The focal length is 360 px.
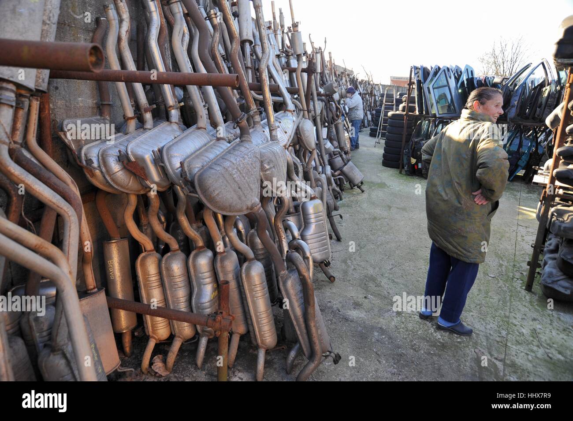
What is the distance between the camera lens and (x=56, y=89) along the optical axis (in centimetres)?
188

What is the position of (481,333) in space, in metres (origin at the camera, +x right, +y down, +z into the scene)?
(1.48, 0.93, 2.77)

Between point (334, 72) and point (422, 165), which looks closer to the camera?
point (422, 165)

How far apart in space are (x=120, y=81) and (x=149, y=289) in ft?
3.98

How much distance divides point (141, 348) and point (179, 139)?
137cm

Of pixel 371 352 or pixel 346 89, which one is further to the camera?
pixel 346 89

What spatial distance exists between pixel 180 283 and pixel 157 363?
0.50 meters

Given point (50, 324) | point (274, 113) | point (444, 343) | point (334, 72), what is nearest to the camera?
point (50, 324)

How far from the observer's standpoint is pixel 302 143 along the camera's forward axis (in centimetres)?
356

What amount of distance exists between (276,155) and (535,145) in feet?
25.3

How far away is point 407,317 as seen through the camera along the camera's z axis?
2.92 metres

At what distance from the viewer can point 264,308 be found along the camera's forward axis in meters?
2.19

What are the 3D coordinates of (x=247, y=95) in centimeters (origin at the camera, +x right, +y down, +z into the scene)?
(-25, -75, 238)

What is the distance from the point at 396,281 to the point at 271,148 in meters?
1.99

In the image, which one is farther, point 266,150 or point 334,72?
point 334,72

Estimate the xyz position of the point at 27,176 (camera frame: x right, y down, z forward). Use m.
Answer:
(-0.95, -0.12, 1.33)

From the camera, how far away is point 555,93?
278 inches

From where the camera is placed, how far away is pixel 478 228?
257cm

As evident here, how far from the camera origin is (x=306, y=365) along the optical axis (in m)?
2.13

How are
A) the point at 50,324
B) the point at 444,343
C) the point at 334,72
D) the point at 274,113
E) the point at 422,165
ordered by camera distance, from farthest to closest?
the point at 334,72, the point at 422,165, the point at 274,113, the point at 444,343, the point at 50,324

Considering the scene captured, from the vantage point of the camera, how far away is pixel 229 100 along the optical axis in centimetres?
230

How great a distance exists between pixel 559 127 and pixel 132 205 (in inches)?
142

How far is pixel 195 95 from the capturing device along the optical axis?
2.30 meters
